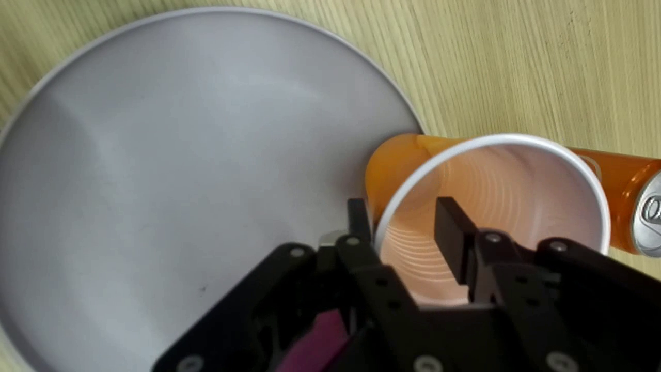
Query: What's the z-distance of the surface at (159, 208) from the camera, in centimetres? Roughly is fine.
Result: 22 cm
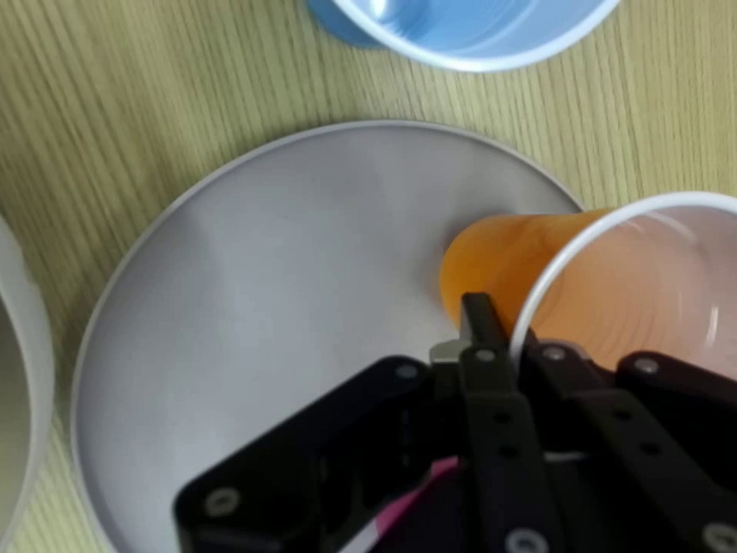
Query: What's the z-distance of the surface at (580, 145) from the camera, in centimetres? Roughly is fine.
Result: 26 cm
